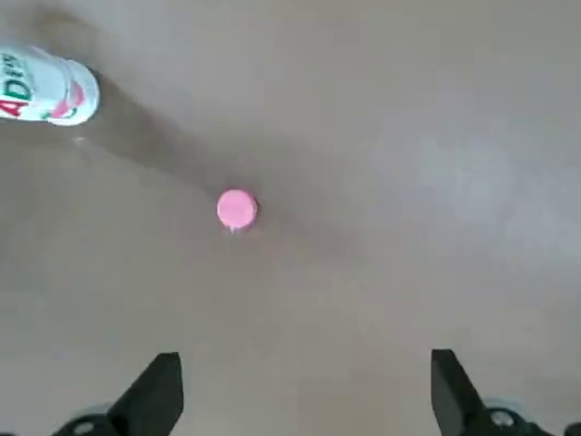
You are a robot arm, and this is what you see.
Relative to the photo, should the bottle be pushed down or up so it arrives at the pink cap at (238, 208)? Down
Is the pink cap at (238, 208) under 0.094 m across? Yes
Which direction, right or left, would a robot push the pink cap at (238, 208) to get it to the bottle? Left
